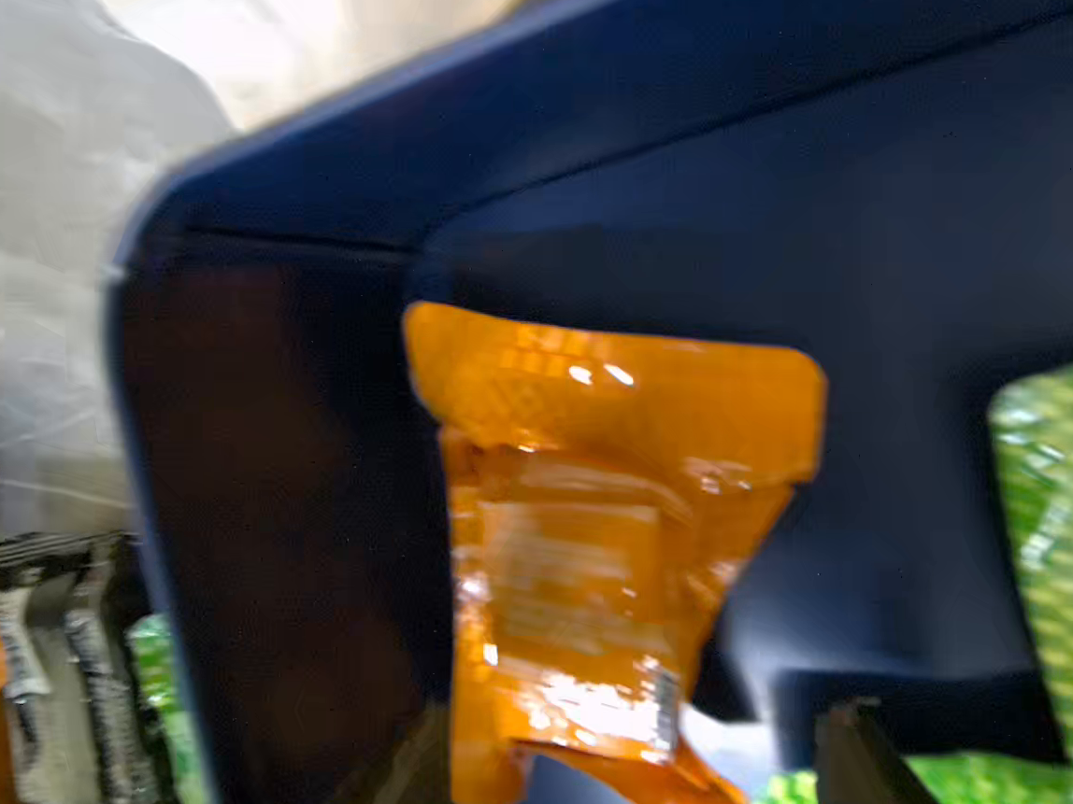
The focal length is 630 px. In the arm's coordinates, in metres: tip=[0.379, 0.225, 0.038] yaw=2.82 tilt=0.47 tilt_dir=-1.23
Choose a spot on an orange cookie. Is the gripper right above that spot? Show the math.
Orange cookie: at (579, 533)
Spot straight below the gripper: (631, 707)
Error right in the picture ≈ -0.009 m
Error up in the picture ≈ 0.025 m
Picture right, in the arm's axes = (cos(yaw), sin(yaw)) = (cos(2.82), sin(2.82)) = (-0.949, 0.316)
Picture up, in the arm's axes = (-sin(yaw), cos(yaw)) = (-0.316, -0.949)
Move = error right · picture right + error up · picture up = -0.009 · (-0.949, 0.316) + 0.025 · (-0.316, -0.949) = (0.001, -0.027) m
New position = tip + move = (0.379, 0.225) + (0.001, -0.027) = (0.380, 0.198) m
Distance to move = √(0.001² + (-0.027)²) = 0.027 m
Lined up (within 0.02 m)? 0.027 ≥ 0.02, so no
